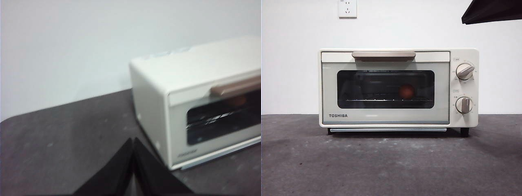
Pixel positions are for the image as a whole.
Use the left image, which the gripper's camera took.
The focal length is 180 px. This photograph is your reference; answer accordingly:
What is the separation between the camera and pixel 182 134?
0.334 m

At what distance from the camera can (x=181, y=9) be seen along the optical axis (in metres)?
0.691

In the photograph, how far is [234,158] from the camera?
0.404 m

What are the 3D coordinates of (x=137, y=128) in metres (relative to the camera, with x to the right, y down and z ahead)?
(0.012, 0.089, 0.543)

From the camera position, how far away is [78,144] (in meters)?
0.512

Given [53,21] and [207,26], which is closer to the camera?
[53,21]

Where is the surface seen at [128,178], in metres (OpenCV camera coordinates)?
(-0.003, 0.042, 0.096)

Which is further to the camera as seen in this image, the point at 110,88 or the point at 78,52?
the point at 110,88

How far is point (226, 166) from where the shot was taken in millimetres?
390

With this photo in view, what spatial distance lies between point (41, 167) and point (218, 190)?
396 mm

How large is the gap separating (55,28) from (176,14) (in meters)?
0.429

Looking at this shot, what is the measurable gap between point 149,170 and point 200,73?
0.281 metres

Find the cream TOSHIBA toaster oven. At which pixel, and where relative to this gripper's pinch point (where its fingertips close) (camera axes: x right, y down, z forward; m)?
[155, 98], offset (0.037, -0.030, 0.199)

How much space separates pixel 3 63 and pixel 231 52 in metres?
0.680

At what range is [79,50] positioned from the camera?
664 mm

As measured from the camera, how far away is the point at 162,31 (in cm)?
71.2

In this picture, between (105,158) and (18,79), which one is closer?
(105,158)

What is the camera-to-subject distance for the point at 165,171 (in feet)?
0.255
